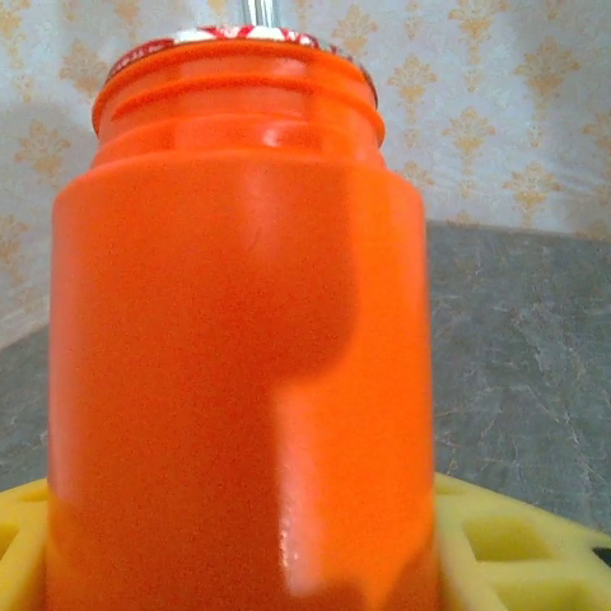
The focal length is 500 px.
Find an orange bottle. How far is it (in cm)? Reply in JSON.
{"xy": [241, 413], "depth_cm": 5.1}
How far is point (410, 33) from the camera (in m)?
0.571
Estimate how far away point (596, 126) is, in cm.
50.5
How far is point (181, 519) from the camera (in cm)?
5.1
